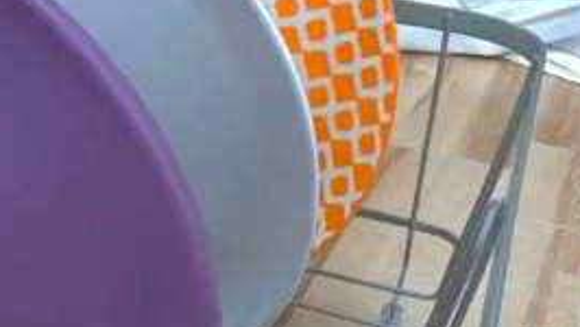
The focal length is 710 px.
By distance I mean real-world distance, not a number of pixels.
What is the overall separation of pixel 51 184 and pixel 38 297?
0.036m

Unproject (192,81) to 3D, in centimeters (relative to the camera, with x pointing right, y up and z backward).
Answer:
(-3.2, 2.6, -24.1)

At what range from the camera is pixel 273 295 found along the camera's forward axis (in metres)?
0.250

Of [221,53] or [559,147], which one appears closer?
[221,53]

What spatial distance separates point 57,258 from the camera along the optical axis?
191mm

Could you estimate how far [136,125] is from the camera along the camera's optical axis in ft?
0.534

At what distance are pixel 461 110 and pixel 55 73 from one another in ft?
1.489

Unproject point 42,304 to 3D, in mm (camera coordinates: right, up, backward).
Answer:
(-69, -39, -198)

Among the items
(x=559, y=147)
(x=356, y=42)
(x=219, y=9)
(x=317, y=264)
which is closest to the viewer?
(x=219, y=9)

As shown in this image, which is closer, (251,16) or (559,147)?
(251,16)

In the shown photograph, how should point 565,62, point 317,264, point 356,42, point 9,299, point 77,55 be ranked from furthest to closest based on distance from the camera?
1. point 565,62
2. point 317,264
3. point 356,42
4. point 9,299
5. point 77,55

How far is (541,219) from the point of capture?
0.437 metres

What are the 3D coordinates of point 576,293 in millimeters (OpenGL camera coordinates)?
(156, -70, -370)

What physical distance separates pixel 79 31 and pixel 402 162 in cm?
35.8

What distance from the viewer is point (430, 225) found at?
16.36 inches

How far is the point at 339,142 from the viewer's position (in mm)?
294

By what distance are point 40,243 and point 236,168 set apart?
7.6cm

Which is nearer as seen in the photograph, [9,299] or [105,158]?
[105,158]

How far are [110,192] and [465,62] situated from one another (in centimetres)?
55.4

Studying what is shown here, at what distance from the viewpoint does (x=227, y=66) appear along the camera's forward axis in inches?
9.43

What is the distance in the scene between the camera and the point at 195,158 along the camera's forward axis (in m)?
0.245

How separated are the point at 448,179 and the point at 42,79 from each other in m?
0.346

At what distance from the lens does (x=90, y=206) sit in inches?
7.15
